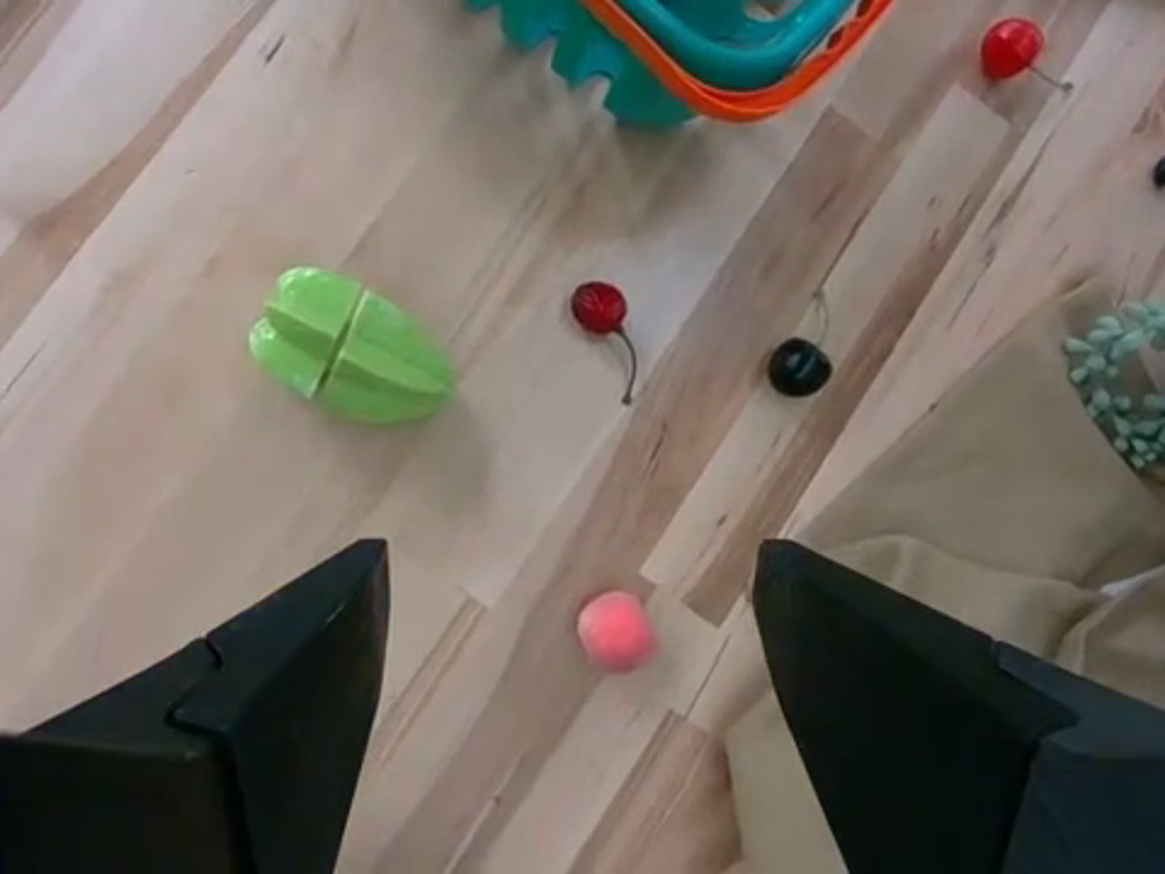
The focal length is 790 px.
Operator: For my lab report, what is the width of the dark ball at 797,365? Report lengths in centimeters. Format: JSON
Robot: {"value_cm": 2.6}
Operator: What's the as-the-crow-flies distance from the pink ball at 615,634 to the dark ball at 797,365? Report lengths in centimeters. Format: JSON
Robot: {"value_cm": 14.0}
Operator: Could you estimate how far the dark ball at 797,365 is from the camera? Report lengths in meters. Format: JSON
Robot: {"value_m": 0.341}
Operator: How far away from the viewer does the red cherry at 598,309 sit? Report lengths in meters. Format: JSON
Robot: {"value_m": 0.334}
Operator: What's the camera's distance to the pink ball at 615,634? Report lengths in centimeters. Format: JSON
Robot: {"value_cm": 31.6}
